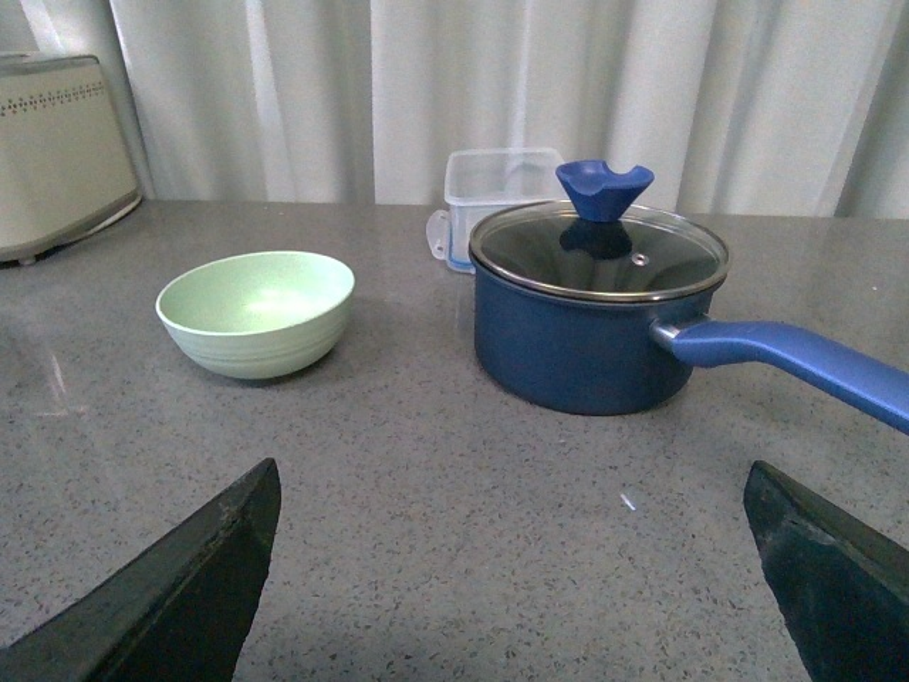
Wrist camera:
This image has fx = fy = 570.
> Say whether the green bowl at (253, 316) is less than 900mm from the pincer tips.
(A) Yes
(B) No
A
